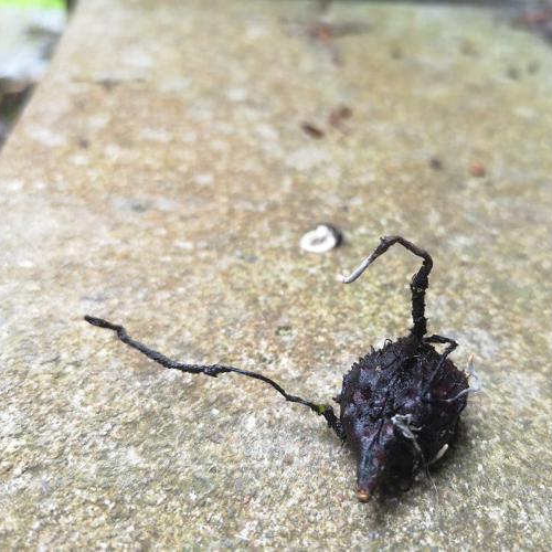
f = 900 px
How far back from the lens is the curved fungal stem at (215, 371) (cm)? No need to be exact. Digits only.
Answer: 13
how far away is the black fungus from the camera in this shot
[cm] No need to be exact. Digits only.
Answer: 13
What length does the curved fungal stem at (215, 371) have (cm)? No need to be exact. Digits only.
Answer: 4
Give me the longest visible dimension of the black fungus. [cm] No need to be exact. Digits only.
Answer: 6
